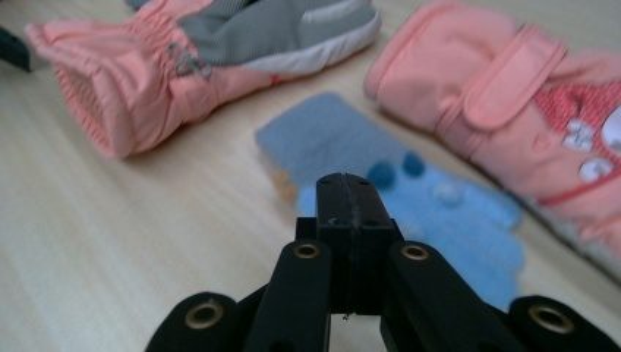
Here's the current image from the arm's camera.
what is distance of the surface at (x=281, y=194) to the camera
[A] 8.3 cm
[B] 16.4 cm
[B] 16.4 cm
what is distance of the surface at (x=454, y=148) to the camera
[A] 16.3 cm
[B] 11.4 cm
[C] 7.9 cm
[A] 16.3 cm
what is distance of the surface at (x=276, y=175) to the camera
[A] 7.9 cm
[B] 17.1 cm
[B] 17.1 cm
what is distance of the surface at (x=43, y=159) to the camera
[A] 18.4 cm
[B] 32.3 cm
[A] 18.4 cm
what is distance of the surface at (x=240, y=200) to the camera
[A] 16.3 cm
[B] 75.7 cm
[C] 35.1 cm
[A] 16.3 cm
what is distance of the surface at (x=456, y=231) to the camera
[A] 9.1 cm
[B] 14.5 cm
[B] 14.5 cm
